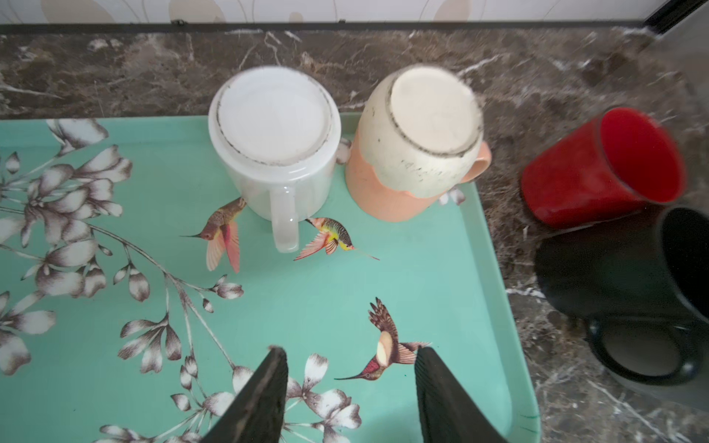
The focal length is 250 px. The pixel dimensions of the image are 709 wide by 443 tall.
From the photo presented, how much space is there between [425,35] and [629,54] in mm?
342

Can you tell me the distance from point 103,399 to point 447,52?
455 millimetres

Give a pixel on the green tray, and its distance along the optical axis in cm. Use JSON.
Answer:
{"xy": [307, 299], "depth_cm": 20.6}

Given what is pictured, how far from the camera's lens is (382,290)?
21.9cm

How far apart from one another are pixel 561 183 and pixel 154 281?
357 mm

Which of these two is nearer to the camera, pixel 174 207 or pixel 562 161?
pixel 174 207

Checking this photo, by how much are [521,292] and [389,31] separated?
0.320 metres

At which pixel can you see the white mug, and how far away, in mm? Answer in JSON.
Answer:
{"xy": [274, 123], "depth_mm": 153}

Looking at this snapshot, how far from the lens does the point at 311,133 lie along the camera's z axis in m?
0.156

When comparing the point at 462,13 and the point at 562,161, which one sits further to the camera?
the point at 462,13

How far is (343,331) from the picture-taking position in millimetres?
205

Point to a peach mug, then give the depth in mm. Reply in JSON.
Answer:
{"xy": [425, 115], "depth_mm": 159}

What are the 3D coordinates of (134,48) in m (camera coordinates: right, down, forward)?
(-0.213, -0.160, 0.244)

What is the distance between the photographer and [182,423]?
0.562 ft

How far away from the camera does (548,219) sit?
25.8 cm

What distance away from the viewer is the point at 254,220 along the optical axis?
216mm

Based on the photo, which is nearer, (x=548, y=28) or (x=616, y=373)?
(x=616, y=373)

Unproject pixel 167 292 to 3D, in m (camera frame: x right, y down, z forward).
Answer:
(-0.141, 0.051, 0.190)

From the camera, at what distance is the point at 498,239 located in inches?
10.21

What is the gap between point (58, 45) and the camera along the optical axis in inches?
9.10
